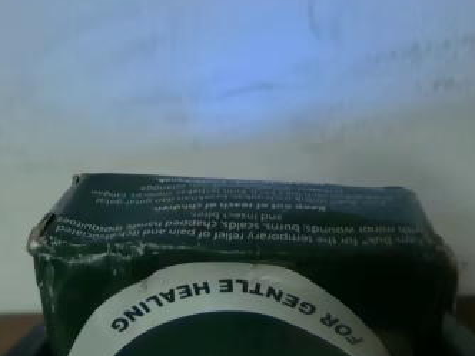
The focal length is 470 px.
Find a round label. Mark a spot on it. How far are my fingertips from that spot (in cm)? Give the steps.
Where the fingertips would meet: pixel (222, 340), depth: about 9.5 cm
Round label: pixel (222, 342), depth: about 6.3 cm
Ahead = object depth - fingertip depth = 6.3 - 9.5 = -3.2 cm
Right of the fingertips: about 0.0 cm
Down from the fingertips: about -1.1 cm
Straight-line distance = sqrt(ahead^2 + right^2 + down^2) = sqrt((-3.2)^2 + 0.0^2 + (-1.1)^2) = 3.4 cm
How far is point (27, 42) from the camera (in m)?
0.187
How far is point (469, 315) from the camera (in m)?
0.235
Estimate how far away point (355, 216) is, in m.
0.070
